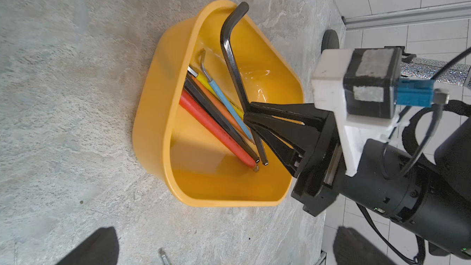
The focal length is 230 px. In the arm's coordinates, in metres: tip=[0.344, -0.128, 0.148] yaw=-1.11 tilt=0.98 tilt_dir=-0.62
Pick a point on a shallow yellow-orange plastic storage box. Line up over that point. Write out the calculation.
Shallow yellow-orange plastic storage box: pixel (179, 152)
Going straight down, the gripper lands at: (84, 167)
Gap right in the image ~ 0.089 m
Gap up in the image ~ -0.009 m, ignoring height (the point only appears above the landing spot because of the viewpoint)
Image right, in the arm's axes = (cos(yaw), sin(yaw)) = (cos(-1.11), sin(-1.11)) = (0.445, -0.896)
Image up, in the arm's axes = (-sin(yaw), cos(yaw)) = (0.896, 0.445)
Move = gap right * image right + gap up * image up = 0.089 * (0.445, -0.896) + (-0.009) * (0.896, 0.445) = (0.032, -0.084) m
New position = tip + move = (0.344, -0.128) + (0.032, -0.084) = (0.376, -0.212) m
Length of the move = sqrt(0.032**2 + (-0.084)**2) = 0.090 m
Lined up already (within 0.02 m)? 0.090 >= 0.02, so no
